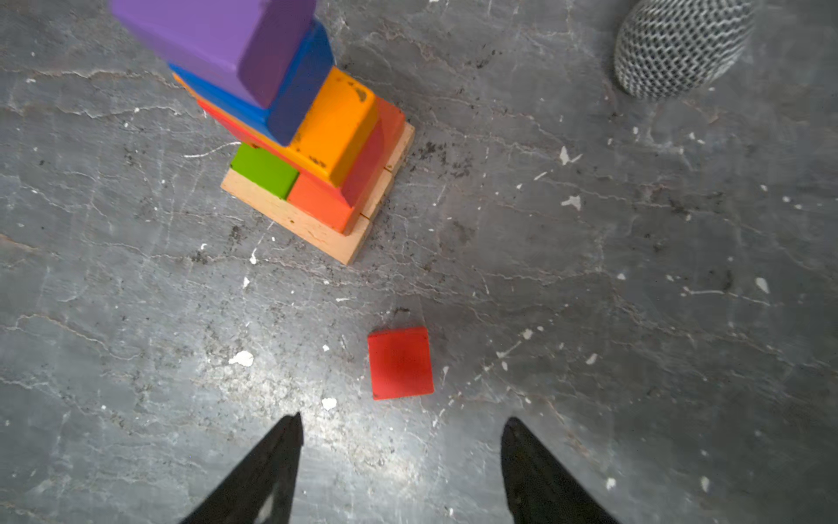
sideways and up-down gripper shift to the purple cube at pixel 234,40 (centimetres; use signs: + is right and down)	(-3, -10)
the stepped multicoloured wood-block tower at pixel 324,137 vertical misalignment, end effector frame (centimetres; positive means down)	-8
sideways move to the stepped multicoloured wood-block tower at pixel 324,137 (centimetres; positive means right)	-2
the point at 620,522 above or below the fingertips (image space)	below
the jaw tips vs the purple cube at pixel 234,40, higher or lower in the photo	lower
